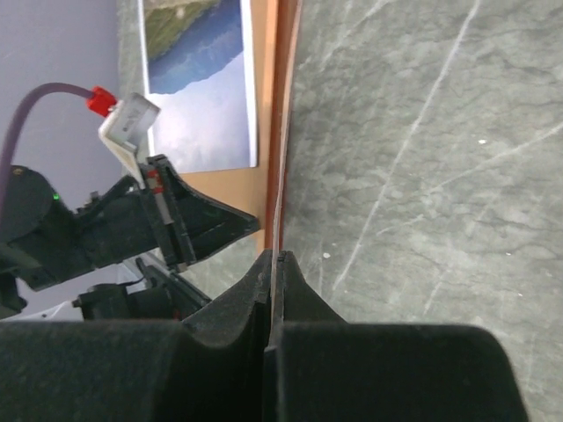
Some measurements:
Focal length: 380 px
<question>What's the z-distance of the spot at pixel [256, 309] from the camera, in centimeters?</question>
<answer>8.6 cm</answer>
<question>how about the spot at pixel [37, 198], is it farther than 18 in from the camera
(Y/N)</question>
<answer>N</answer>
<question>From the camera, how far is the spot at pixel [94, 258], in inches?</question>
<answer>12.7 in</answer>
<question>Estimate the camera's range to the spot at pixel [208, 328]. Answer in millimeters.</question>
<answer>74 mm</answer>
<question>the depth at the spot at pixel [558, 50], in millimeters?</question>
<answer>204 mm</answer>
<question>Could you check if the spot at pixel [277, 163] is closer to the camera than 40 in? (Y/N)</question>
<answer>Y</answer>
